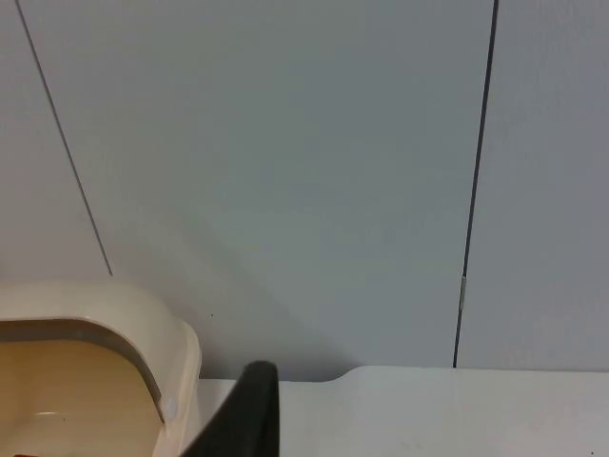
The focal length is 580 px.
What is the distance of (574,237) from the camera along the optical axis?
0.58m

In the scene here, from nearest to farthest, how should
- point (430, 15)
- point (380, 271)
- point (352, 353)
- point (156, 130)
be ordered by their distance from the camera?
point (430, 15), point (156, 130), point (380, 271), point (352, 353)

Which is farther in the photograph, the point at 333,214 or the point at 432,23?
the point at 333,214

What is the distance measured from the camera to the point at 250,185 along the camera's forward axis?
0.57 meters

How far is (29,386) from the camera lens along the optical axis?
26.22 inches

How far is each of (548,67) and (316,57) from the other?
18.8 cm

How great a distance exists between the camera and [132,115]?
540 millimetres

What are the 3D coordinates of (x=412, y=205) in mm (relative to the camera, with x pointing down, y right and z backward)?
(-39, 107, -568)

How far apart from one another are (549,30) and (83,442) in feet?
2.05

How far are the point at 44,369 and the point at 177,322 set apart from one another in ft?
0.60

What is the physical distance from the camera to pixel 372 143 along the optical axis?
20.91 inches

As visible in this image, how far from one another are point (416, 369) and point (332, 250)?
212 mm

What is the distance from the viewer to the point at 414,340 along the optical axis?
690mm

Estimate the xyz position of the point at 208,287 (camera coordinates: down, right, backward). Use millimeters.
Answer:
(48, -109, -669)

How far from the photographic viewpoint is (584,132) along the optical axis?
506mm

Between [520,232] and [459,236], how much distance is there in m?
0.06

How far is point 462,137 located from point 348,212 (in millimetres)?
132

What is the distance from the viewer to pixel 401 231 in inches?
23.25

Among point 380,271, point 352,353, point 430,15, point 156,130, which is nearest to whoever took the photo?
point 430,15

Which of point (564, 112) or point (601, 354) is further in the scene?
point (601, 354)

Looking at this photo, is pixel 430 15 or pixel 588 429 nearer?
pixel 430 15

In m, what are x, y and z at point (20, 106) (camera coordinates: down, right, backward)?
(-0.130, -0.264, -0.546)

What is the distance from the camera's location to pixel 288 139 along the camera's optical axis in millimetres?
538
